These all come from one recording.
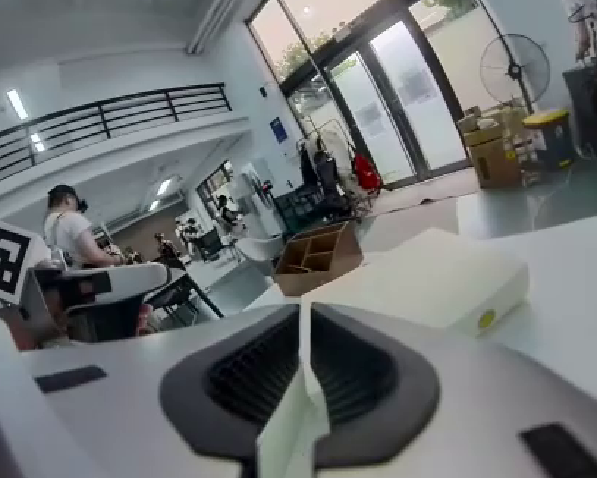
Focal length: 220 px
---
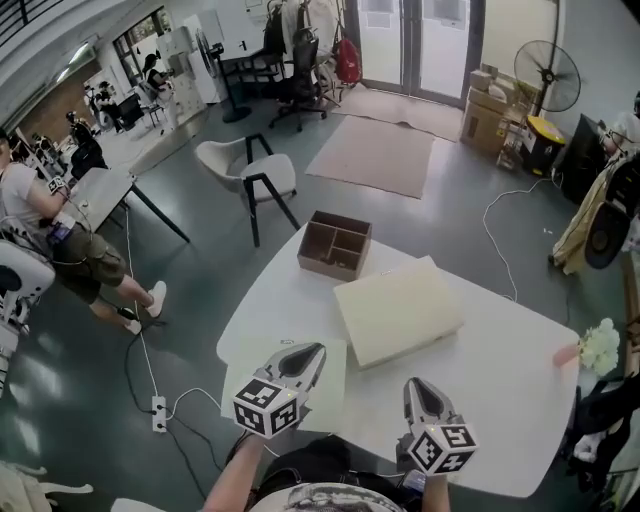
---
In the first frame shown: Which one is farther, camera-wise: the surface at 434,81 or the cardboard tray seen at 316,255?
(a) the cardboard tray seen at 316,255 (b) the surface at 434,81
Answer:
(b) the surface at 434,81
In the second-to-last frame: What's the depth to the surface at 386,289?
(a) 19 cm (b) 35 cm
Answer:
(b) 35 cm
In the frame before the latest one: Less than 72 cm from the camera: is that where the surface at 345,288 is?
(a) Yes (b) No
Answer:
(a) Yes
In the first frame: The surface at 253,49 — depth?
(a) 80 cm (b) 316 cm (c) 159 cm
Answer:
(b) 316 cm
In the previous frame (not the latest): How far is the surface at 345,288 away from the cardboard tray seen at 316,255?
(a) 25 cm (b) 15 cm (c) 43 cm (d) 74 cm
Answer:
(b) 15 cm
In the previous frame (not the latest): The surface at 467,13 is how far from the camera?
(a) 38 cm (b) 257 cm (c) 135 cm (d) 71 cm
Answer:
(c) 135 cm
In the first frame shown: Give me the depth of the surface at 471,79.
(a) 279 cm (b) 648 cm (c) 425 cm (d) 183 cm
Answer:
(d) 183 cm
